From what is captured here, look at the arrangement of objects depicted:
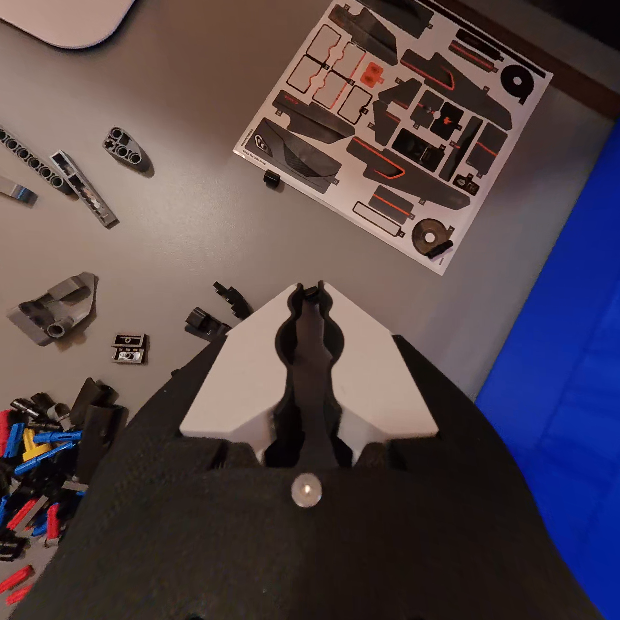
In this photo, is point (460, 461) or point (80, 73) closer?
point (460, 461)

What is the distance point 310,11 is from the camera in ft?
0.55

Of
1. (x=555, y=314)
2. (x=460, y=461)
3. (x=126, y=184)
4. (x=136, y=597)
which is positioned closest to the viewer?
(x=136, y=597)

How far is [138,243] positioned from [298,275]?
0.10 meters

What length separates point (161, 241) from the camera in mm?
154

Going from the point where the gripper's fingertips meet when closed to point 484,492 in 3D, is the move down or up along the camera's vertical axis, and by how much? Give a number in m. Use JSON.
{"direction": "down", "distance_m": 0.052}

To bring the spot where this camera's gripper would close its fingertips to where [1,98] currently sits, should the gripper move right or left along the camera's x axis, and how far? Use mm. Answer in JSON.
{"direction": "left", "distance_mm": 182}

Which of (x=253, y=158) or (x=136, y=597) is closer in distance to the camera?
(x=136, y=597)

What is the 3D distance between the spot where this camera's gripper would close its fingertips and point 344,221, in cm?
4.6

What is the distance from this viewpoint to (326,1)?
0.17 metres

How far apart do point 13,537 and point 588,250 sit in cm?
33.6

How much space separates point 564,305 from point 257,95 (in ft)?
0.69

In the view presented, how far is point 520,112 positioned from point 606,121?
0.200 feet

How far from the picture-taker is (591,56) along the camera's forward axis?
17.8 cm

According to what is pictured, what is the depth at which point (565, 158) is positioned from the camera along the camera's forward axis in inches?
6.76

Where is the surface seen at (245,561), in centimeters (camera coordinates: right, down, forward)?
(-1.0, 4.0, 4.1)

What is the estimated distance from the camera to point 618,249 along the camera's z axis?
0.12 metres

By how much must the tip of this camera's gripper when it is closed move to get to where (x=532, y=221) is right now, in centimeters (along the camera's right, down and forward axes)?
(14.3, -4.2, 1.5)

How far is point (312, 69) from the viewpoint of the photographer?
166 mm

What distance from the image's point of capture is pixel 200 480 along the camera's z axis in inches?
1.98

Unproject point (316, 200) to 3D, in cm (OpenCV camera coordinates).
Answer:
(0.4, -6.8, 16.1)

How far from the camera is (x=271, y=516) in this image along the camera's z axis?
0.05 metres

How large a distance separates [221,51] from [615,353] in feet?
0.83

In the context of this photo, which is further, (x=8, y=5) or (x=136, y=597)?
(x=8, y=5)

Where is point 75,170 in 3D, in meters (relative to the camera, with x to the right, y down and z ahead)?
(-0.132, -0.079, 0.147)

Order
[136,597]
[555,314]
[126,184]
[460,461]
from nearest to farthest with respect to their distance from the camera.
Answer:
[136,597] → [460,461] → [555,314] → [126,184]

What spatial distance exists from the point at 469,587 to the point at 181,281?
16.2cm
